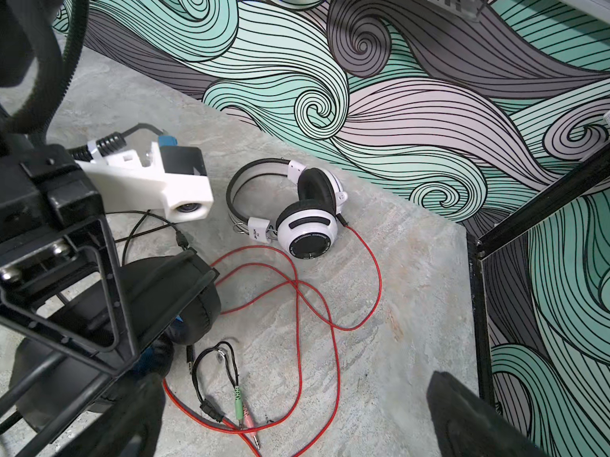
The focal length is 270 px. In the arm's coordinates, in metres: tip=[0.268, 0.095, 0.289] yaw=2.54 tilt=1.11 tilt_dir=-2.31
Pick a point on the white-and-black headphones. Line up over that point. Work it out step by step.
White-and-black headphones: at (305, 230)
Spot straight below the gripper: (231, 425)
Gap right in the picture ≈ 0.073 m
Gap up in the picture ≈ 0.222 m
Picture right, in the arm's axes = (cos(yaw), sin(yaw)) = (cos(2.54), sin(2.54)) = (-0.824, 0.566)
Picture up, in the arm's axes = (-sin(yaw), cos(yaw)) = (-0.566, -0.824)
Move = gap right × picture right + gap up × picture up = 0.073 × (-0.824, 0.566) + 0.222 × (-0.566, -0.824) = (-0.186, -0.142) m
Target = tip + move = (0.268, 0.095) + (-0.186, -0.142) = (0.082, -0.047) m
Length of the move = √((-0.186)² + (-0.142)²) = 0.234 m
Lined up already (within 0.02 m)? 0.234 ≥ 0.02, so no
